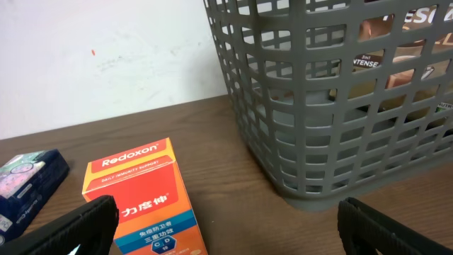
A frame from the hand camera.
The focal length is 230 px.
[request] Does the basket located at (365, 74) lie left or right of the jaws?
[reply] From the hand's current position, the basket located at (365, 74) is to the right.
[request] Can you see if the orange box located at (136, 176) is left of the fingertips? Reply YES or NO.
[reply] YES.
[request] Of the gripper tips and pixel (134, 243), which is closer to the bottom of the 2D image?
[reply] Pixel (134, 243) is nearer the bottom of the 2D image than the gripper tips.
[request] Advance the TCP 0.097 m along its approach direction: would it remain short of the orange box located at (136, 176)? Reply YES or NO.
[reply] NO.
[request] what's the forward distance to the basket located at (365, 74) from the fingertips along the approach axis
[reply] The along-axis distance from the fingertips to the basket located at (365, 74) works out to 98 mm.
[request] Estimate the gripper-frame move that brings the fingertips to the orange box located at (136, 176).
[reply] The hand-frame displacement from the fingertips to the orange box located at (136, 176) is 67 mm to the left, 33 mm down and 64 mm forward.
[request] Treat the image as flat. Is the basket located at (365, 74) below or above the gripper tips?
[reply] In the image, the basket located at (365, 74) is above the gripper tips.
